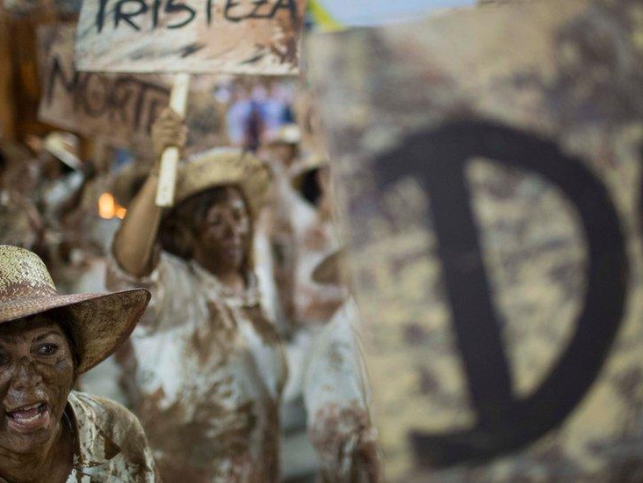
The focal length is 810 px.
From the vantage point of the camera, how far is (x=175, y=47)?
2.86m

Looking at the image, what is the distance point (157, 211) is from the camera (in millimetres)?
2905

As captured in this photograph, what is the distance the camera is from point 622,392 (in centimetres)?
164

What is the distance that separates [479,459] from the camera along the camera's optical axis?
1.58 meters

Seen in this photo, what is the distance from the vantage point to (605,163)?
166 cm

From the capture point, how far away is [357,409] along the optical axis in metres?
3.32

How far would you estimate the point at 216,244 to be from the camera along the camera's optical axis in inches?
136

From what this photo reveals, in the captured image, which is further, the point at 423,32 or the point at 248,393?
the point at 248,393

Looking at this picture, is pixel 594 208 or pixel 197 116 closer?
pixel 594 208

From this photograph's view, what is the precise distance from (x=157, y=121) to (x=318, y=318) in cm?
270

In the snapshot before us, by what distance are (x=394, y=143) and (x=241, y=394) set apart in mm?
1802

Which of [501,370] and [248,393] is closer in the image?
[501,370]

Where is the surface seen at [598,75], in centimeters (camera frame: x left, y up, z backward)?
(-58, 35, -169)

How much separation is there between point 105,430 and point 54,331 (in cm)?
34

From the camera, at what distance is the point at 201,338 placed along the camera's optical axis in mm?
3193

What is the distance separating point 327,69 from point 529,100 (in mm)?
422

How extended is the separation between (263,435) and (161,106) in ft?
5.16

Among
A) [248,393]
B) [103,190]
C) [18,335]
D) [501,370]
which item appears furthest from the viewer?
[103,190]

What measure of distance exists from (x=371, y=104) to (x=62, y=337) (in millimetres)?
993

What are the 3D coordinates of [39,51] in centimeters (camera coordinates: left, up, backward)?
(137, 92, -395)

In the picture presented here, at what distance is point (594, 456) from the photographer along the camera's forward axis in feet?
5.27

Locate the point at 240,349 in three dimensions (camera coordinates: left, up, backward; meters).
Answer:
(0.33, -0.43, -3.26)

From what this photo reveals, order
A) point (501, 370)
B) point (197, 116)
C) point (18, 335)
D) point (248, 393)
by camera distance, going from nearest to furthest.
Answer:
point (501, 370), point (18, 335), point (248, 393), point (197, 116)
